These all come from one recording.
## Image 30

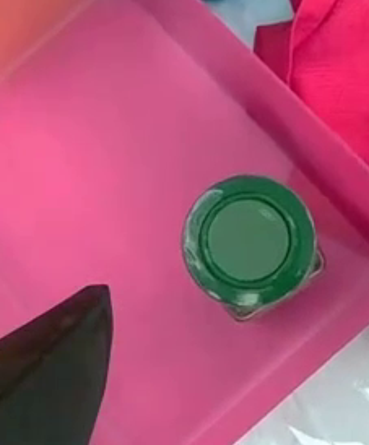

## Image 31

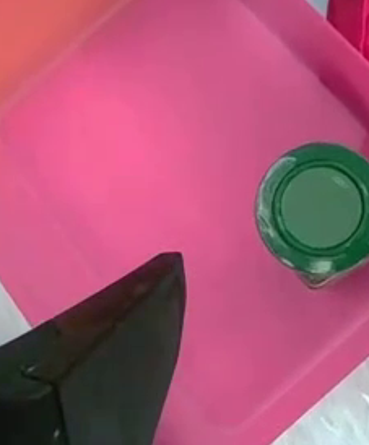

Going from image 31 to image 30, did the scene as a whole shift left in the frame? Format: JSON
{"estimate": "yes"}

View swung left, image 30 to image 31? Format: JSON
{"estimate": "yes"}

